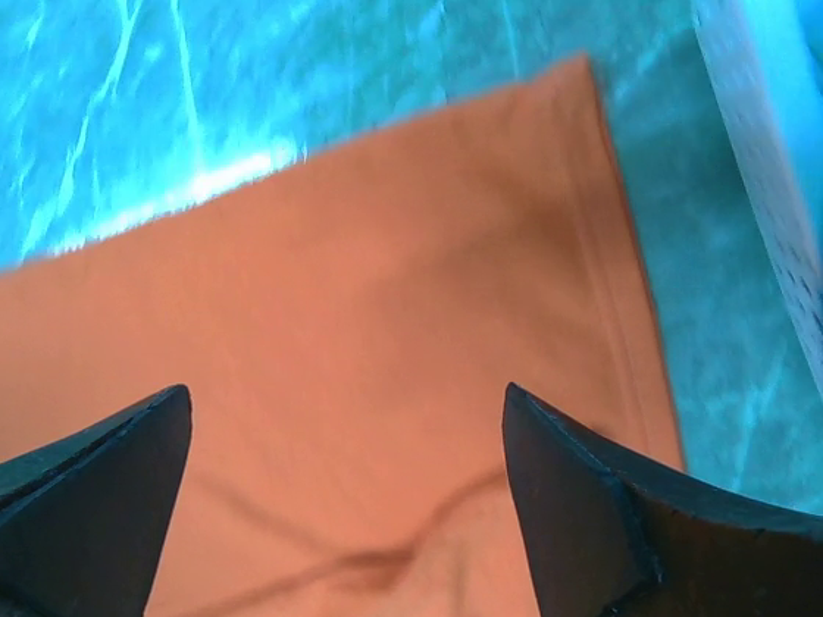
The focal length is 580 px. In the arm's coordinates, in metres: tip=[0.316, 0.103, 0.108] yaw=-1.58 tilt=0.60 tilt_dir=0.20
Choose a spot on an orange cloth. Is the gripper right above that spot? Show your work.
Orange cloth: pixel (347, 312)
Spot straight below the gripper: (387, 310)
Offset right in the picture ≈ -0.016 m
Offset up in the picture ≈ -0.001 m
Picture right, in the arm's axes = (cos(yaw), sin(yaw)) = (cos(-1.58), sin(-1.58)) = (-0.009, -1.000)
Picture up, in the arm's axes = (-sin(yaw), cos(yaw)) = (1.000, -0.009)
Move = offset right × picture right + offset up × picture up = -0.016 × (-0.009, -1.000) + (-0.001) × (1.000, -0.009) = (-0.001, 0.016) m
New position = tip + move = (0.316, 0.103) + (-0.001, 0.016) = (0.315, 0.119) m
Length of the move = √((-0.001)² + 0.016²) = 0.016 m
Lined up (within 0.02 m)? 0.016 < 0.02, so yes
